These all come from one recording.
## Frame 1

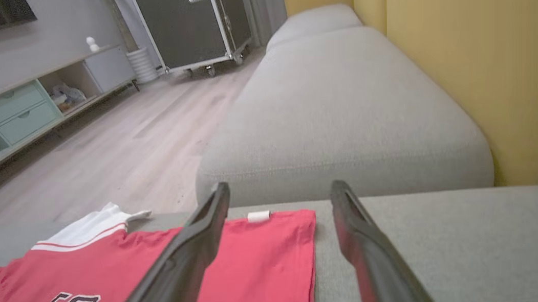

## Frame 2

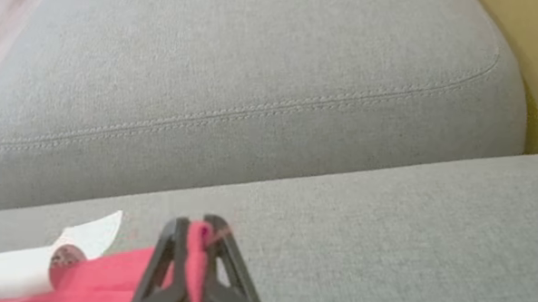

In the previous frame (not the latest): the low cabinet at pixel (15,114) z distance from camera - 1.69 metres
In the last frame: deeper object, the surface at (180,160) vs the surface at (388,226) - The surface at (180,160)
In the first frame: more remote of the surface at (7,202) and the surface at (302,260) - The surface at (7,202)
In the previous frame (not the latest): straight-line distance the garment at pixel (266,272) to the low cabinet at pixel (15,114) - 2.27 metres
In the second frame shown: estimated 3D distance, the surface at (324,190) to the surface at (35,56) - 0.37 metres
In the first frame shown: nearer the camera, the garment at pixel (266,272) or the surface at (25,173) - The garment at pixel (266,272)
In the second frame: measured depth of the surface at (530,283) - 0.22 metres
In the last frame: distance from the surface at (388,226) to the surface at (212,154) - 0.19 metres
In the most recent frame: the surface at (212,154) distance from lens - 0.41 metres
